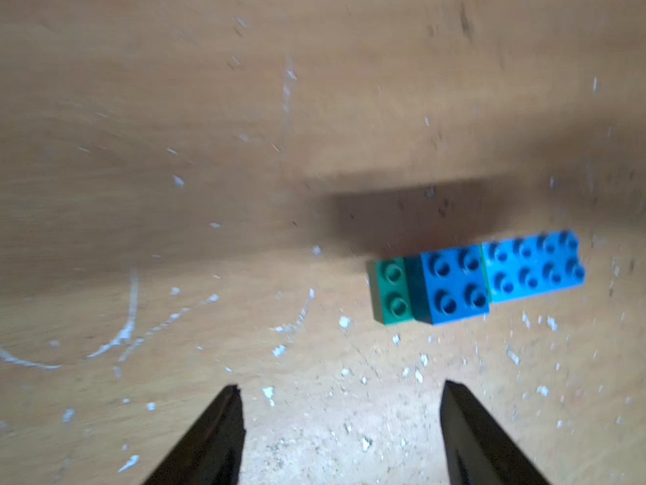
width (the green brick at (386, 271)) (centimetres) = 1.9
